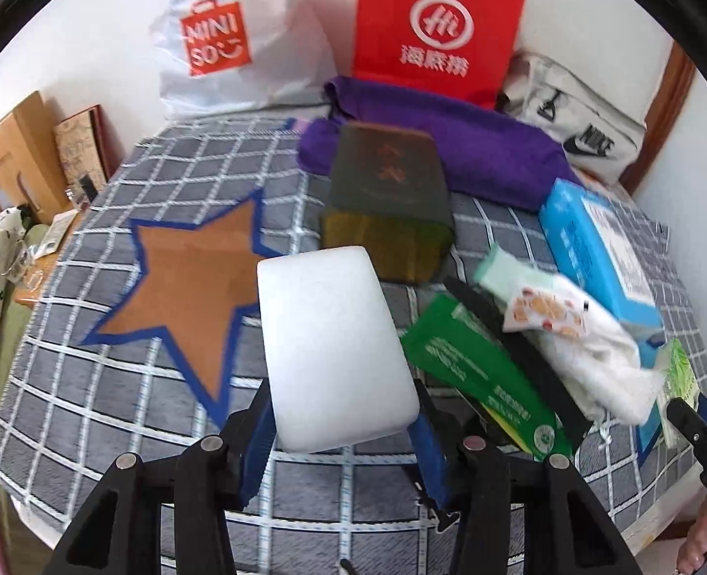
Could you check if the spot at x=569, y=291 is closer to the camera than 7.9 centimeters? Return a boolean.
False
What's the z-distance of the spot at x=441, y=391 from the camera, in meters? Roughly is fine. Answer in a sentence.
Looking through the camera, the spot at x=441, y=391 is about 0.17 meters away.
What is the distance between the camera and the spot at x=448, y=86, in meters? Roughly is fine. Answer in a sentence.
From the lens, the spot at x=448, y=86 is about 0.36 meters away.
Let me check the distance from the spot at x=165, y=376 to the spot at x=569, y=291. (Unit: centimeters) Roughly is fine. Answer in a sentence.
The real-world distance between the spot at x=165, y=376 and the spot at x=569, y=291 is approximately 27 centimeters.
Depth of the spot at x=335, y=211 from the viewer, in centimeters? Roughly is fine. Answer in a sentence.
Measured from the camera, the spot at x=335, y=211 is 16 centimeters away.
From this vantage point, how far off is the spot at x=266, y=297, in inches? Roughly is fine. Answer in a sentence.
Relative to the camera, the spot at x=266, y=297 sits at a depth of 4 inches.
